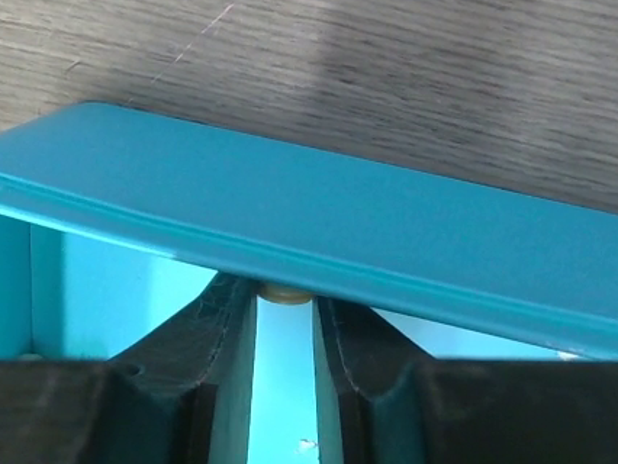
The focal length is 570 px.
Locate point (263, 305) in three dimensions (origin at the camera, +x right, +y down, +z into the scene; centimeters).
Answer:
(-1.3, 2.0, 16.0)

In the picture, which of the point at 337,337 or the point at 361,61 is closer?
the point at 337,337

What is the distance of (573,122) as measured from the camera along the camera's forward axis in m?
0.129

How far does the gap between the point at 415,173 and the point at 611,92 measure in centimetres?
4.6

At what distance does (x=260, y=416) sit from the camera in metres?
0.177

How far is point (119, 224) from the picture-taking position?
0.309 feet

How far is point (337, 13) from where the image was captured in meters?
0.127

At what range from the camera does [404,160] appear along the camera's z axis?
5.47 inches

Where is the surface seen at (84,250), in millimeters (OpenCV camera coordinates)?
(-65, 5, 162)

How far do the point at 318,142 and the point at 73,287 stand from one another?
87 millimetres

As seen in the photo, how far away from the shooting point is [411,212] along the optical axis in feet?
0.382

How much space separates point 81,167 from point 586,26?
10.9 centimetres

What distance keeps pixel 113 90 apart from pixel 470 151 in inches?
3.58

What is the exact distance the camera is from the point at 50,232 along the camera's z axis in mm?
162

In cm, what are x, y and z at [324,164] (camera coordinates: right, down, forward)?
(0.3, -1.6, 13.1)

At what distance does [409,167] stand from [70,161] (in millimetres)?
78

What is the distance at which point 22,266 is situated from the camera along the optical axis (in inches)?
6.41

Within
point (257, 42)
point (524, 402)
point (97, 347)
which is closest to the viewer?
point (524, 402)

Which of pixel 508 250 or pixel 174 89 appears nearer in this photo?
pixel 508 250

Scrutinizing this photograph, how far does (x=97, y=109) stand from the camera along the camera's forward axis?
0.139m

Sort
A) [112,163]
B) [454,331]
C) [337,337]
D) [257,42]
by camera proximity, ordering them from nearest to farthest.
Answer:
[337,337], [112,163], [257,42], [454,331]

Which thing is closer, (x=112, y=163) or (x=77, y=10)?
(x=112, y=163)

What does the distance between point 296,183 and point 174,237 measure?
34 mm
